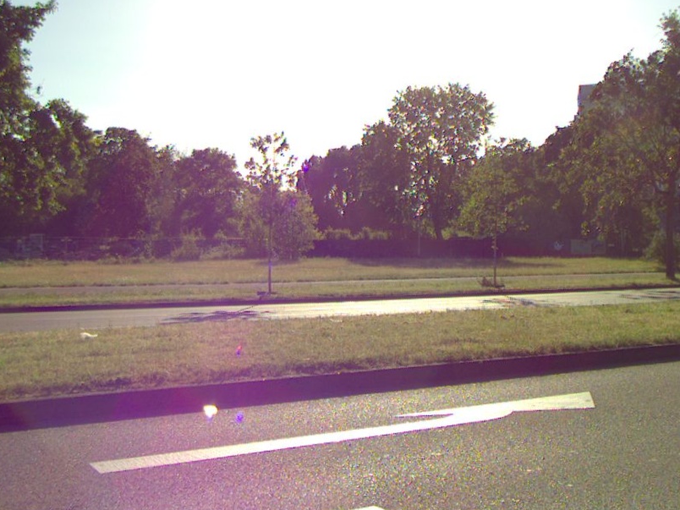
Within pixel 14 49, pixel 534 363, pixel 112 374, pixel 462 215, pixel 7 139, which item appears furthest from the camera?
pixel 462 215

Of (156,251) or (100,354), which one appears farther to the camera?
(156,251)

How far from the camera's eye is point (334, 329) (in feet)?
33.3

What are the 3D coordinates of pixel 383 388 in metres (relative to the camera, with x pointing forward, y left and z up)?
(7.96, -0.40, -1.21)

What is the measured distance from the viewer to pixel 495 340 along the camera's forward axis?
31.8 feet

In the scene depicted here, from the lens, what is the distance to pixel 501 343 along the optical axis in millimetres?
9643

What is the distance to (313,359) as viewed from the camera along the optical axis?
8171 millimetres

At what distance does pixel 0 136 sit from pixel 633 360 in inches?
641

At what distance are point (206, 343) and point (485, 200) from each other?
75.8 ft

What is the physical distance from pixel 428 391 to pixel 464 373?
1.05 metres

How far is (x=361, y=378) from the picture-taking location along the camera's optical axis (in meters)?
8.19

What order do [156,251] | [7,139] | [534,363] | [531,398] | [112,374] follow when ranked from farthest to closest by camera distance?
[156,251], [7,139], [534,363], [531,398], [112,374]

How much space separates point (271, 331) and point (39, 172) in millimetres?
13070

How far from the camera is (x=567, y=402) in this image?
7481 millimetres

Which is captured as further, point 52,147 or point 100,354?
point 52,147

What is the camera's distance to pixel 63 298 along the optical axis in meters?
20.7

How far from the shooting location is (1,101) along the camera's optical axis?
1950 centimetres

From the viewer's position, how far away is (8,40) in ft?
60.7

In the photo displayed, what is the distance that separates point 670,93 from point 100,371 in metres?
34.5

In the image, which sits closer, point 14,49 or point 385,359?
point 385,359

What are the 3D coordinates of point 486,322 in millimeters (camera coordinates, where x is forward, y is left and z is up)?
(11394, -1940, -870)

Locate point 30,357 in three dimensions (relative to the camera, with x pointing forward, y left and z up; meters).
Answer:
(7.73, 2.94, -0.93)

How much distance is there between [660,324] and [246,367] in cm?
674
